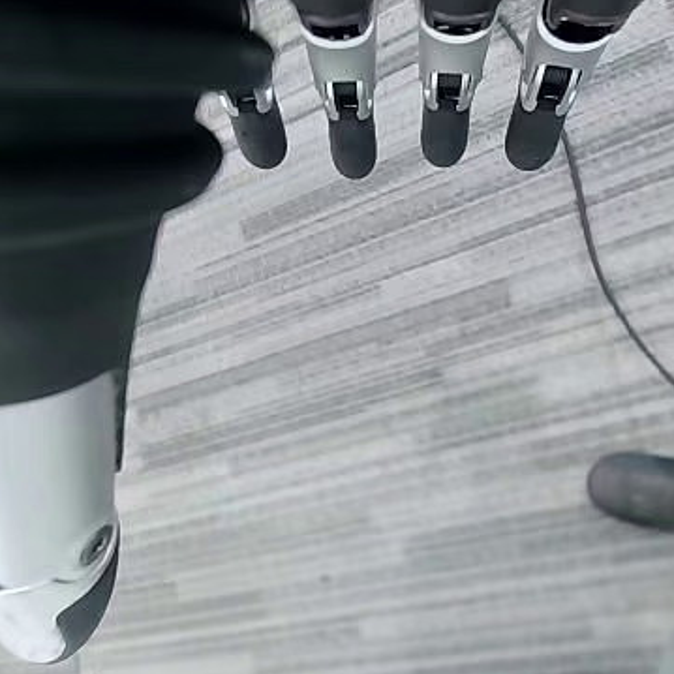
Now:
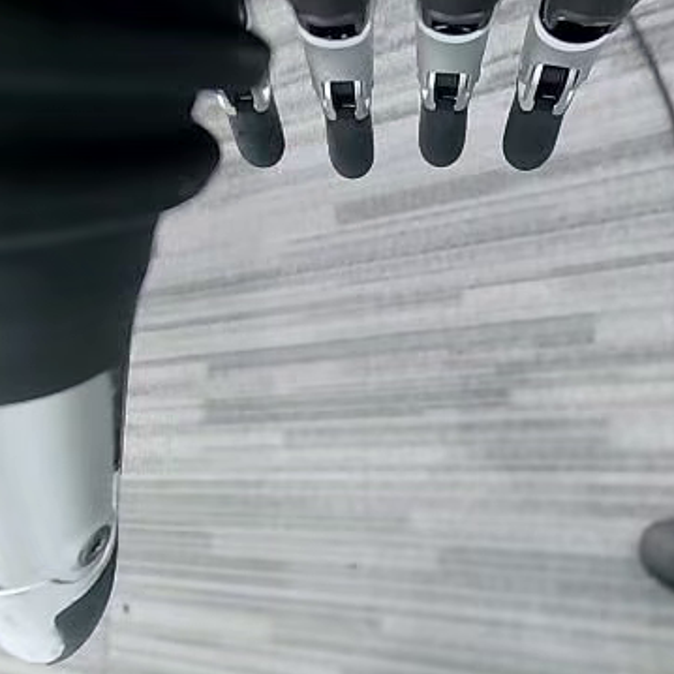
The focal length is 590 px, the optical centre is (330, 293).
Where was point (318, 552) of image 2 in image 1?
[287, 573]
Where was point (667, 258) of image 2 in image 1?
[561, 212]
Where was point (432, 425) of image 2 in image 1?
[375, 418]
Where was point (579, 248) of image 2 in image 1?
[479, 217]
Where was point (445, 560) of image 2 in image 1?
[413, 549]
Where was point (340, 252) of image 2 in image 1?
[254, 265]
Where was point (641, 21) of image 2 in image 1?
out of view
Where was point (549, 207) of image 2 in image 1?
[444, 183]
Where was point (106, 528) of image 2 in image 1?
on the gripper
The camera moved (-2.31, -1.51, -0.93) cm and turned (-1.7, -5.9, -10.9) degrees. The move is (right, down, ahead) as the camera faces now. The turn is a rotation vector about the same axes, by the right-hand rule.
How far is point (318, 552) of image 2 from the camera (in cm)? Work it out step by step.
Match in image 1: (287, 573)
Lens distortion: small
Without the rotation = (287, 573) rotated by (1.7, 5.9, 10.9) degrees = (298, 543)
Parallax in x = 298 − 318 = -20 px
Pixels from centre = 298 − 330 = -32 px
Depth = (focal length × move right − pixels from centre × move ahead) ÷ parallax = (590 × (-2.31) − (-32) × (-0.93)) ÷ (-20) = (-1362.9 − 29.76) ÷ (-20) = -1392.66 ÷ (-20) = 69.6 cm
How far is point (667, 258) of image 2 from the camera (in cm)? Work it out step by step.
Match in image 1: (561, 212)
Lens distortion: small
Without the rotation = (561, 212) rotated by (1.7, 5.9, 10.9) degrees = (649, 243)
Parallax in x = 649 − 667 = -18 px
Pixels from centre = 649 − 330 = 319 px
Depth = (focal length × move right − pixels from centre × move ahead) ÷ parallax = (590 × (-2.31) − 319 × (-0.93)) ÷ (-18) = (-1362.9 − (-296.67)) ÷ (-18) = -1066.23 ÷ (-18) = 59.2 cm
